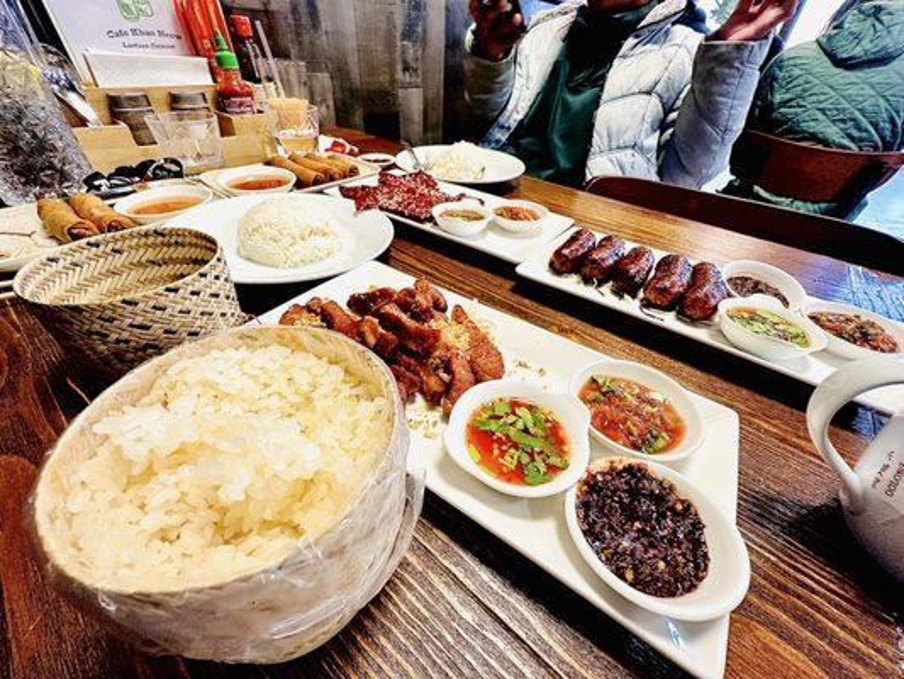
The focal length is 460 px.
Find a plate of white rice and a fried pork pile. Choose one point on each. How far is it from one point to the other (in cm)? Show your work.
Plate of white rice: at (290, 236), depth ≈ 38.8 cm
Fried pork pile: at (411, 338), depth ≈ 32.7 cm
Offset across the image ≈ 13.6 cm
Depth offset = 38.8 - 32.7 = 6.1 cm
Total distance = √(offset across the image² + depth offset²) = √(13.6² + 6.1²) = 14.9 cm
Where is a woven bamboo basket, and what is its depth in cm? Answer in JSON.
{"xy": [268, 591], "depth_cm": 14.6}
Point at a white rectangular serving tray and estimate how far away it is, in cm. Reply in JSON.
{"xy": [487, 236], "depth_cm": 46.6}
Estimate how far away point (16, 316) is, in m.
0.32
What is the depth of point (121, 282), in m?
0.28
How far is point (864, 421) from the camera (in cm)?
29.8
